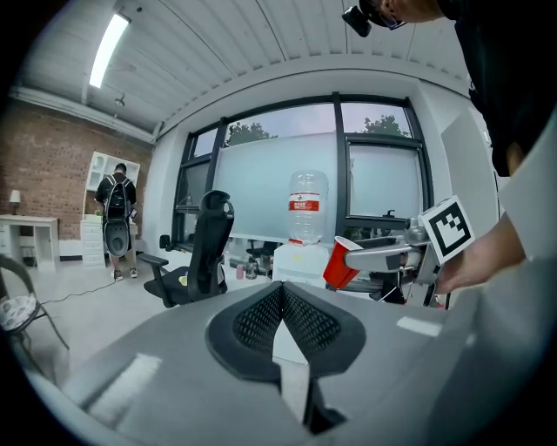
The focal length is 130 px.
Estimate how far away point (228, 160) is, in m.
1.623
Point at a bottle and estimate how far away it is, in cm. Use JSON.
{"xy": [308, 185], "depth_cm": 69.9}
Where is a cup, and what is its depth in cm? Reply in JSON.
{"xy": [337, 274], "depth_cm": 21.2}
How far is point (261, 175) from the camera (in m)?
1.437
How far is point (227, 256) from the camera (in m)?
1.404
